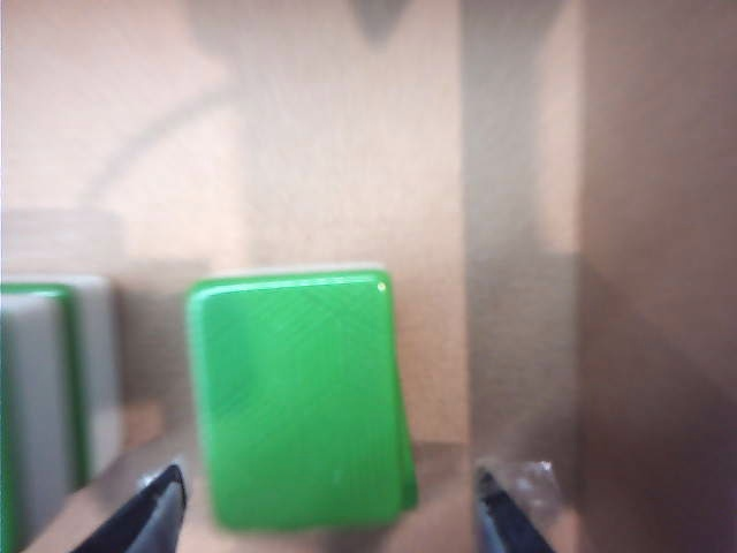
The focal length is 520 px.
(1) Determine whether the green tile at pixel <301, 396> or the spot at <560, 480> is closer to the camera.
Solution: the green tile at pixel <301, 396>
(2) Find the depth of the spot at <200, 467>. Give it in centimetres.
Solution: 12.5 cm
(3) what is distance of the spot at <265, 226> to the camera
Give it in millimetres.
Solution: 118 mm
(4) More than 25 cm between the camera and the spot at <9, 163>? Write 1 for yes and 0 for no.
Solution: 0
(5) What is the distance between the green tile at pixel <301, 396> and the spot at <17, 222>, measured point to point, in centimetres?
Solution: 8.3 cm
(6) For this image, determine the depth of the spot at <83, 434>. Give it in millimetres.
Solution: 102 mm
